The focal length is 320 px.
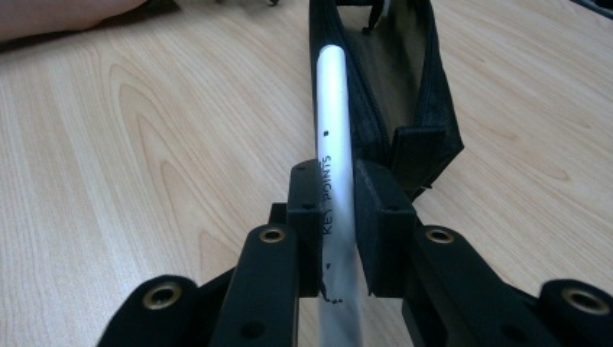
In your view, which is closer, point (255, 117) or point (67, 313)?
point (67, 313)

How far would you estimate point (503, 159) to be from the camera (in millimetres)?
221

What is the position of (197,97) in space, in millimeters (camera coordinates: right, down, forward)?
(-83, -58, 240)

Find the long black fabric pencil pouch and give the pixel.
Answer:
[405,80]

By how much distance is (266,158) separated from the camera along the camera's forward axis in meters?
0.211

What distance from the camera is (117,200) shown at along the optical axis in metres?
0.187

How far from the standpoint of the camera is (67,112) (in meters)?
0.225

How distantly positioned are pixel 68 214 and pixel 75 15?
185mm

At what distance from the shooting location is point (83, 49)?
26.6 centimetres

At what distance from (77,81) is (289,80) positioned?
16.6 cm

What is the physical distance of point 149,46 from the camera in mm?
273

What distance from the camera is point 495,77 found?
275 mm

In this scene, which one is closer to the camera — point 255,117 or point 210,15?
point 255,117

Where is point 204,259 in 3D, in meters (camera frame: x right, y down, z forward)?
(-0.055, 0.047, 0.170)

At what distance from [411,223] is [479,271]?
0.058ft

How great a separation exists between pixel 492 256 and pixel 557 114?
0.504 ft

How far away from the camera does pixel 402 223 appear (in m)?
0.074

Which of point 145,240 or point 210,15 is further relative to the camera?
point 210,15
